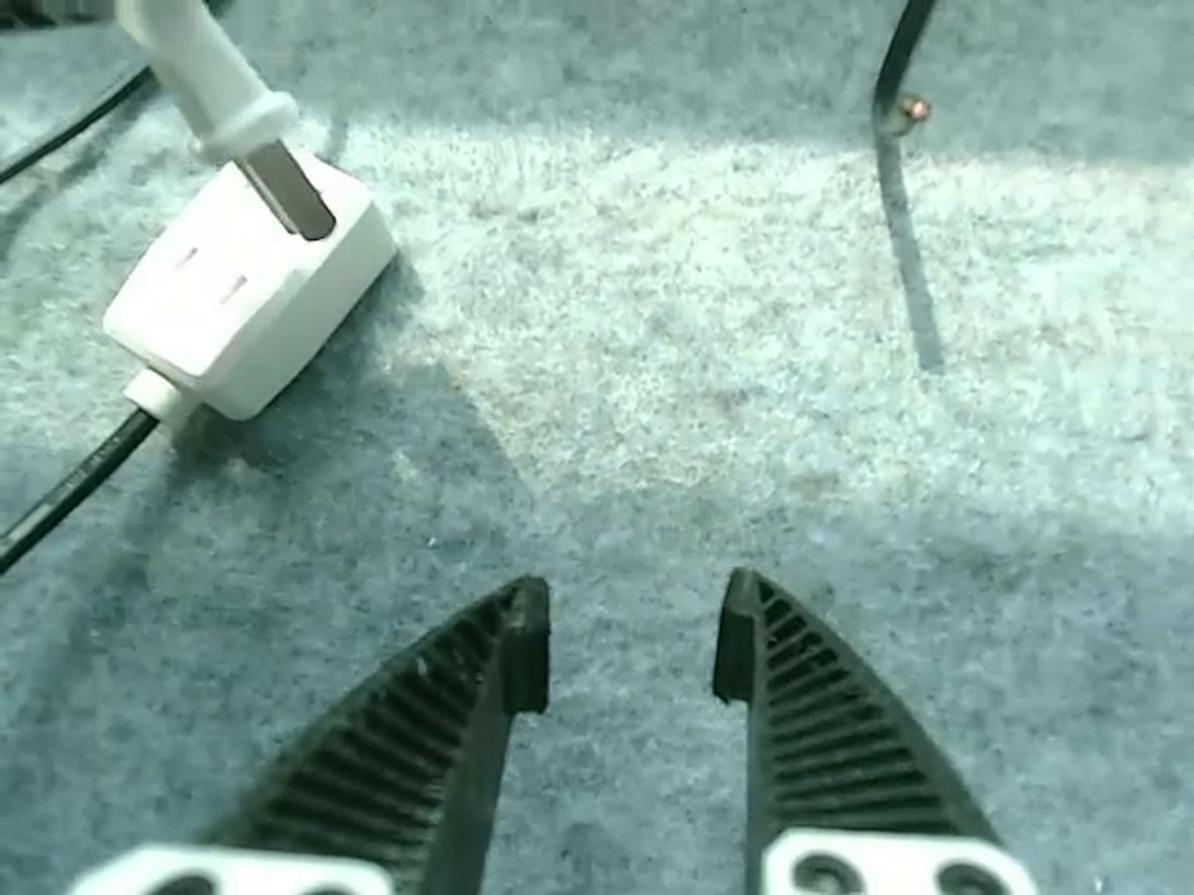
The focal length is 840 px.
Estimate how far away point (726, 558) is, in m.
0.15
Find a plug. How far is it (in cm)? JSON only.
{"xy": [198, 66], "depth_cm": 10.8}
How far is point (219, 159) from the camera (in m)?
0.12
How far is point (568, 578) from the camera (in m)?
0.15
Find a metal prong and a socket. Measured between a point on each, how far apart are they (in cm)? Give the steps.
Metal prong: pixel (290, 187), depth ≈ 12.4 cm
Socket: pixel (241, 282), depth ≈ 14.9 cm
Offset in the image plane ≈ 2.0 cm
Depth offset = 14.9 - 12.4 = 2.5 cm
Total distance = √(offset in the image plane² + depth offset²) = √(2.0² + 2.5²) = 3.2 cm
